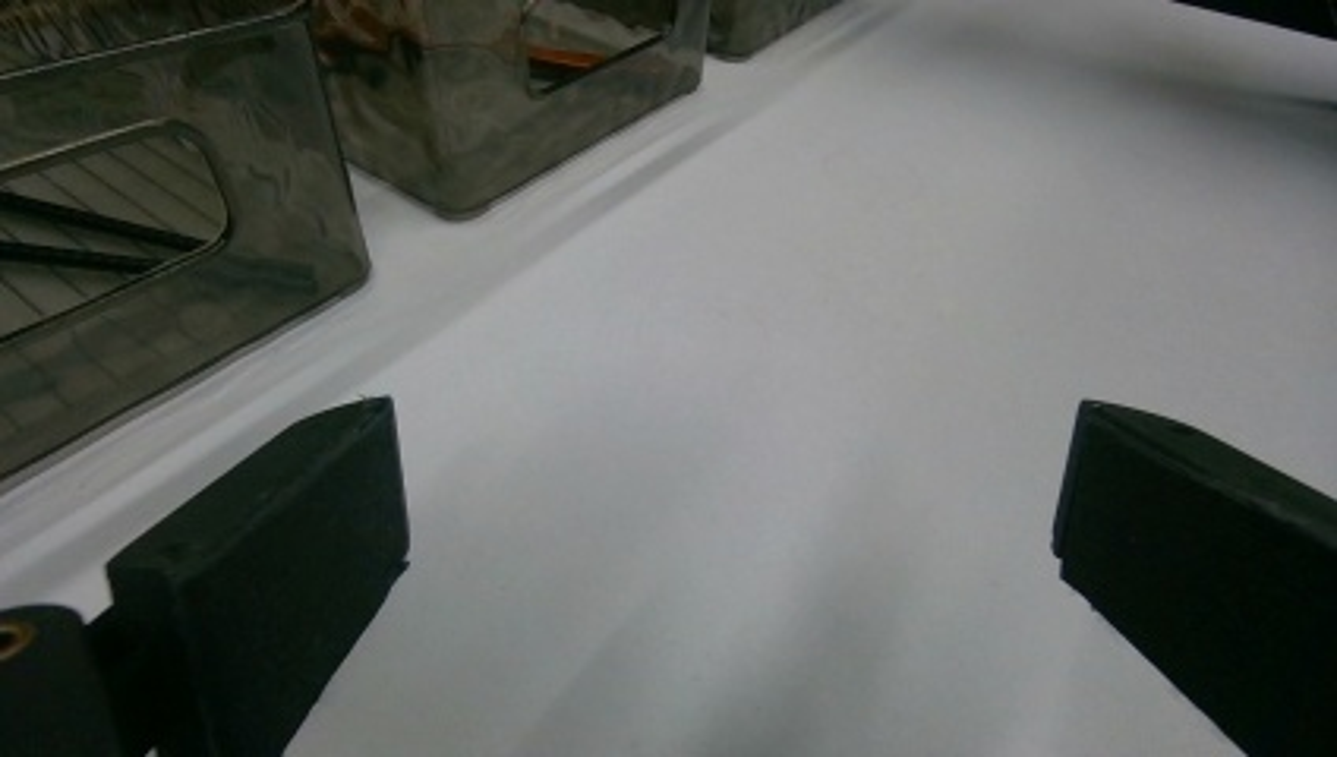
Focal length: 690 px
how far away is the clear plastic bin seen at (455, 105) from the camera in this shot Approximately 0.201m.
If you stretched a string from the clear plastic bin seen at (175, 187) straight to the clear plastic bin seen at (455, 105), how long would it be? It comes to 0.101m.
